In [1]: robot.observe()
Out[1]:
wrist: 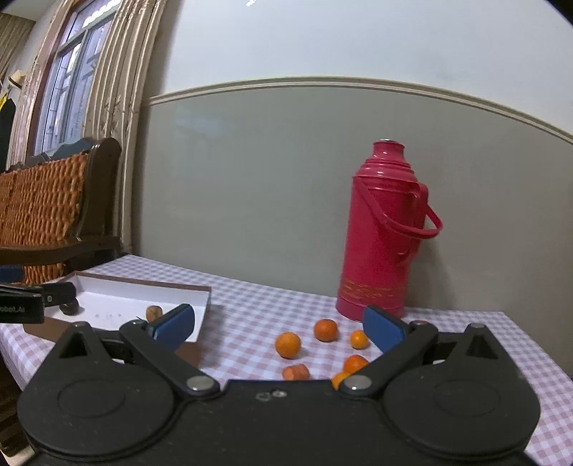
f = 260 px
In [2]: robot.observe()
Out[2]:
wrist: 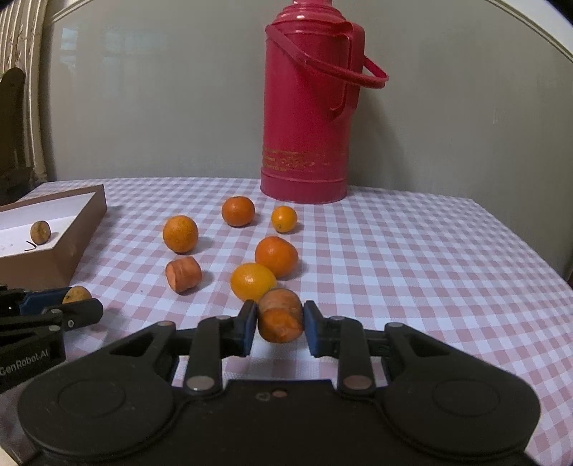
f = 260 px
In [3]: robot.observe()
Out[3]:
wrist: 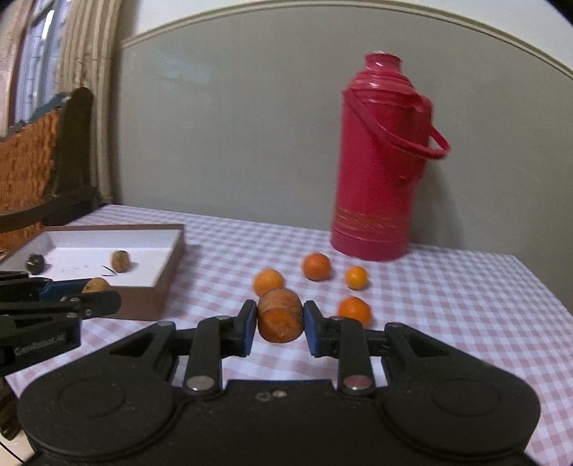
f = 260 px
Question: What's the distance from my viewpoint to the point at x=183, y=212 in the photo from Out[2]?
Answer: 37.2 cm

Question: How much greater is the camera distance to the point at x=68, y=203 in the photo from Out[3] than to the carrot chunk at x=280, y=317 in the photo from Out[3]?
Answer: 46.3 cm

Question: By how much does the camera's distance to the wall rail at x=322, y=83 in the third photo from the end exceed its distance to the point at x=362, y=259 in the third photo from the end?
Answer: 10.3 cm

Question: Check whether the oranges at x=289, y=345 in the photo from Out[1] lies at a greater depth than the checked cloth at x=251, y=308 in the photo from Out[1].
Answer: no

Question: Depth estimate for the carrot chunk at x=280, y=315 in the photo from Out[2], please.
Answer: 12.5 cm

